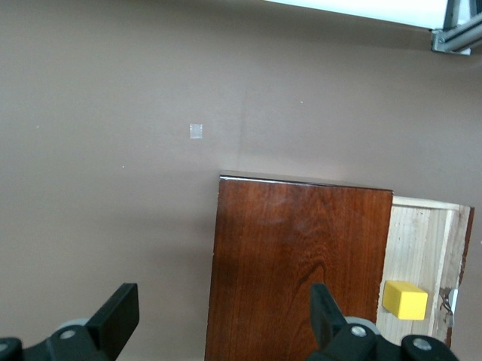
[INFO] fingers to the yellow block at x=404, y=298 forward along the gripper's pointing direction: 311 millimeters
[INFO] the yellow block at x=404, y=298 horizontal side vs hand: right
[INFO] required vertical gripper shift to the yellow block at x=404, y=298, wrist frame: down by 160 millimeters
